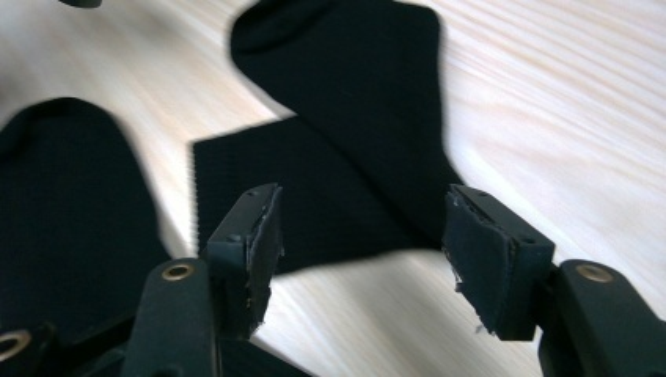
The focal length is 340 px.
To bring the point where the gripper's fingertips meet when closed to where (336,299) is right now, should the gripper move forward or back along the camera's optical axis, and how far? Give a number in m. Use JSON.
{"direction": "forward", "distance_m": 0.023}

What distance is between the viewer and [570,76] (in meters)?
0.154

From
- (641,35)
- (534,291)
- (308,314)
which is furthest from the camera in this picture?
(641,35)

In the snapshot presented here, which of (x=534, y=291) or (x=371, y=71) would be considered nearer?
(x=534, y=291)

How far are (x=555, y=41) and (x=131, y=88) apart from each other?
8.92 inches

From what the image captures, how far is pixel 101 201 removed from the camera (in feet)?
0.553

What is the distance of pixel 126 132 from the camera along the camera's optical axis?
7.27 inches

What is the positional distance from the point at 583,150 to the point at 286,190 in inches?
5.02

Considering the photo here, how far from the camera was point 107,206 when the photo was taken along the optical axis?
167 mm

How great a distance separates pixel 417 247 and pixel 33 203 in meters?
0.193

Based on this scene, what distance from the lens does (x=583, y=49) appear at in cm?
15.8

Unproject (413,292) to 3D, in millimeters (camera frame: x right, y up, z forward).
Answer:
(32, -40, 132)

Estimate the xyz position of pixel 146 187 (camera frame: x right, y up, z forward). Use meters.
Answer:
(-0.091, 0.001, 0.168)

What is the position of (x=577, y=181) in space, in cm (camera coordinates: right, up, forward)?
(10.0, 0.3, 13.7)

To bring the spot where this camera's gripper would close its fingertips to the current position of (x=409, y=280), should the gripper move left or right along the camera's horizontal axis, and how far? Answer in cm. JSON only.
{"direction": "right", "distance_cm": 2.1}

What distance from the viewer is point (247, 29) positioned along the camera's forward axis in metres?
0.196

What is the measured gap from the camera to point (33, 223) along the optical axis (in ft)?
0.561

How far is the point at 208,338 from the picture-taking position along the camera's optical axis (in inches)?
2.05

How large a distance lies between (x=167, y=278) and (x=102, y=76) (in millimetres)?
196

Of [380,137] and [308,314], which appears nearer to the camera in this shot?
[308,314]

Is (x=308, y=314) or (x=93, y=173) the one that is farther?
(x=93, y=173)

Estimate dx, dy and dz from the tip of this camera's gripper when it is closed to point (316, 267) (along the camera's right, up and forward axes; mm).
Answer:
(-15, -24, 29)

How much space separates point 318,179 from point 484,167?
7.2 centimetres

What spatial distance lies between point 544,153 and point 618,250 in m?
0.045

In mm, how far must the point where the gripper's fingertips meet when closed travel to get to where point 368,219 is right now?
33

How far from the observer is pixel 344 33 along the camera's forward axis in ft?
0.597

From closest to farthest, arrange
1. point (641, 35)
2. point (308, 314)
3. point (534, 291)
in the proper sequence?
point (534, 291), point (308, 314), point (641, 35)
